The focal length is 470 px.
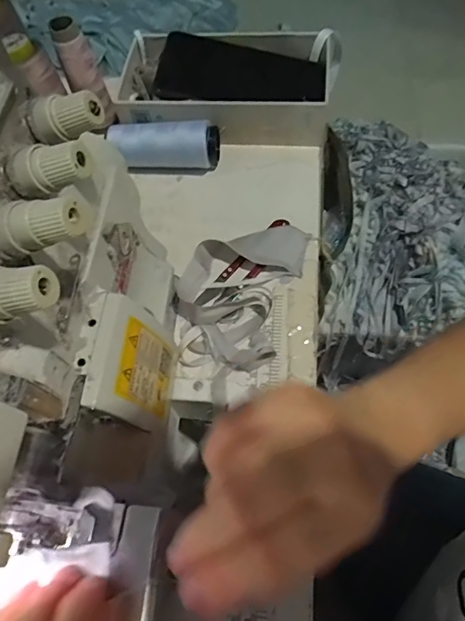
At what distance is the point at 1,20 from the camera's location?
45.6cm

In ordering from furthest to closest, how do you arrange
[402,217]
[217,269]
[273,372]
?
[402,217] > [217,269] > [273,372]

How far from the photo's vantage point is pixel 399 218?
81.7cm

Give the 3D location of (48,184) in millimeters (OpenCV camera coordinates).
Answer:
(-83, -57, 210)

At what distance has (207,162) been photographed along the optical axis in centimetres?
45.4

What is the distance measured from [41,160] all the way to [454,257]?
29.92 inches

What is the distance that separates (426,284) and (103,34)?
1.637m

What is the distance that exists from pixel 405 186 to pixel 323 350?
33.5cm

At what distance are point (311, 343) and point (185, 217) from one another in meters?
0.173

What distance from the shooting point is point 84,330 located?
0.275m

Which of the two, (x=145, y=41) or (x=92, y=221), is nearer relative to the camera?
(x=92, y=221)

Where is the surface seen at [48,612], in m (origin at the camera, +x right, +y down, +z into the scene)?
(-0.072, 0.118, 0.187)

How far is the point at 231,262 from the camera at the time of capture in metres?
0.408

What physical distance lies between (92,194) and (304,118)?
0.252m

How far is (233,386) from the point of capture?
0.364 metres

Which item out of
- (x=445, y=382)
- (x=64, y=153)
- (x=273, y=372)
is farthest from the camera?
(x=273, y=372)

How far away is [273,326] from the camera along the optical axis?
15.24 inches

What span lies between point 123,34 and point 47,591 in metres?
1.973

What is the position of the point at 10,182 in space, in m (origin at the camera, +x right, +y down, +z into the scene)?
(-0.100, -0.058, 0.211)

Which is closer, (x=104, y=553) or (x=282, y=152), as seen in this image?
(x=104, y=553)

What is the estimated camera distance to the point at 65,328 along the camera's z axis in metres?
0.254

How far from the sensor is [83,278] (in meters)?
0.269

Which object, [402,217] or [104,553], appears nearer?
[104,553]
